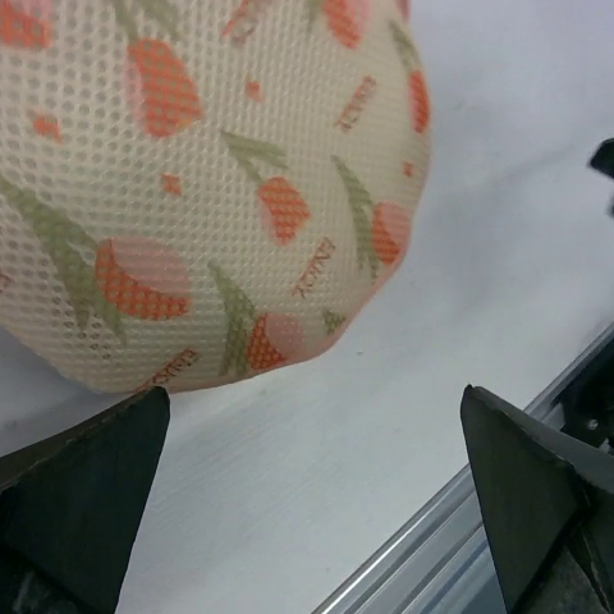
the laundry bag @ [177, 184] horizontal offset from tool tip - 3.7 cm to the left
forward distance from the fingertips along the gripper's axis to the laundry bag @ [177, 184] - 3.3 cm
measured fingertip distance to the small label @ [319, 261] - 4.8 cm
